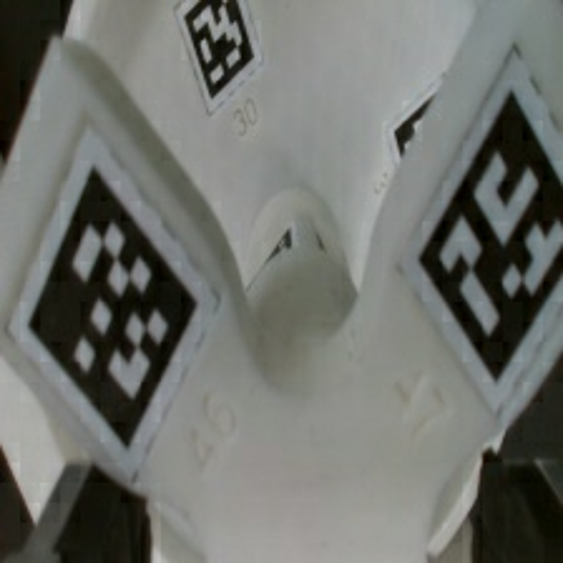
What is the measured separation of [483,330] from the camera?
6.6cm

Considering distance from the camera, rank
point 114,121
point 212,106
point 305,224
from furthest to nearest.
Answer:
point 212,106 > point 305,224 > point 114,121

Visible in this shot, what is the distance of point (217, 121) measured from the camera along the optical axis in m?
0.164

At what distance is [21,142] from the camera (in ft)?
0.196

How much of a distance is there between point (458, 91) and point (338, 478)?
4.1cm

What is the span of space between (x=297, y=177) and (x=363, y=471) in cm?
10.8

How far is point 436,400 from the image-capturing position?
6.9cm

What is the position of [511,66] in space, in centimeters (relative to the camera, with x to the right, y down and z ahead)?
(3.3, -1.7, 5.9)

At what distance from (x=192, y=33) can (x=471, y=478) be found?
0.534ft

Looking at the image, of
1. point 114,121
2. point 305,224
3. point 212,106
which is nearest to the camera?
point 114,121

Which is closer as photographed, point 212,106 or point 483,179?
point 483,179

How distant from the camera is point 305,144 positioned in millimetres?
167

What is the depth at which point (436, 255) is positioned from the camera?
6.4 centimetres

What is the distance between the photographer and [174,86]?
0.161 metres

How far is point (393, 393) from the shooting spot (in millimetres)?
68

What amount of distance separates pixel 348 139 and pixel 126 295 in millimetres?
120

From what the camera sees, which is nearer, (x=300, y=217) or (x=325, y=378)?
(x=325, y=378)

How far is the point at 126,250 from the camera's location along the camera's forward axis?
6.3 centimetres

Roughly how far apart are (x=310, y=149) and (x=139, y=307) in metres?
0.113

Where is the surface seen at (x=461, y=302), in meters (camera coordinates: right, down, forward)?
(0.029, 0.002, 0.065)

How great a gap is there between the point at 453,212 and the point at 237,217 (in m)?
0.118

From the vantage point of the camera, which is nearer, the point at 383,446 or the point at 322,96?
the point at 383,446

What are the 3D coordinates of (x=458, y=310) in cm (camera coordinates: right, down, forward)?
(2.8, 0.3, 6.5)
